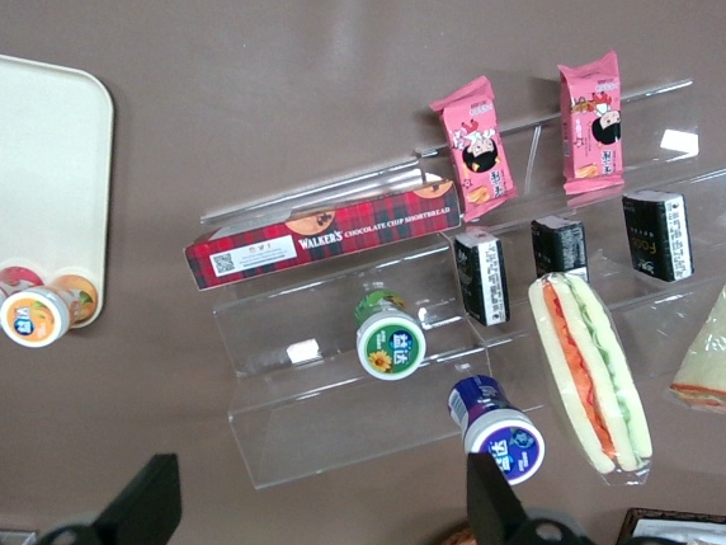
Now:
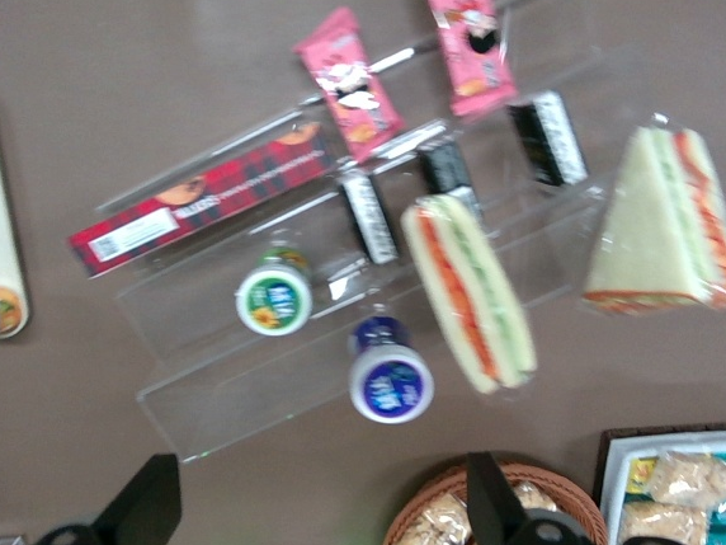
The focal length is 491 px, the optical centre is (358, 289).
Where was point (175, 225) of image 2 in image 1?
[295, 253]
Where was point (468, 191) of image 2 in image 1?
[584, 271]
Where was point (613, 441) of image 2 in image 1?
[640, 520]
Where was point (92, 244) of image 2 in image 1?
[211, 258]
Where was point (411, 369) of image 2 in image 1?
[530, 437]
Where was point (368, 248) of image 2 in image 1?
[485, 309]
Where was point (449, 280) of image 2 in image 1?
[572, 356]
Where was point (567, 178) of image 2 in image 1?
[678, 276]
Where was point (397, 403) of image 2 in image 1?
[507, 466]
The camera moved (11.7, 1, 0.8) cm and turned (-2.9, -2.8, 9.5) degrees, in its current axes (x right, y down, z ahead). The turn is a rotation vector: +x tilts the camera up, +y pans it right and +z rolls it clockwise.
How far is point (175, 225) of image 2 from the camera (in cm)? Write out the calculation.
Same point in image 1: (295, 253)
Lens distortion: small
Without the rotation = (295, 253) rotated by (2.9, 2.8, -9.5) degrees = (312, 237)
Disparity in x = 312 − 175 = 137 px
Pixels from centre = 312 − 358 = -46 px
Depth = (focal length × move right − pixels from centre × move ahead) / disparity = (491 × 11.7 − (-46) × 0.8) / 137 = (5744.7 − (-36.8)) / 137 = 5781.5 / 137 = 42.2 cm
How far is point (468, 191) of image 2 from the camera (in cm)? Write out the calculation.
Same point in image 1: (584, 271)
Lens distortion: small
Without the rotation = (584, 271) rotated by (2.9, 2.8, -9.5) degrees = (607, 205)
Disparity in x = 607 − 468 = 139 px
Pixels from centre = 607 − 358 = 249 px
Depth = (focal length × move right − pixels from centre × move ahead) / disparity = (491 × 11.7 − 249 × 0.8) / 139 = (5744.7 − 199.2) / 139 = 5545.5 / 139 = 39.9 cm
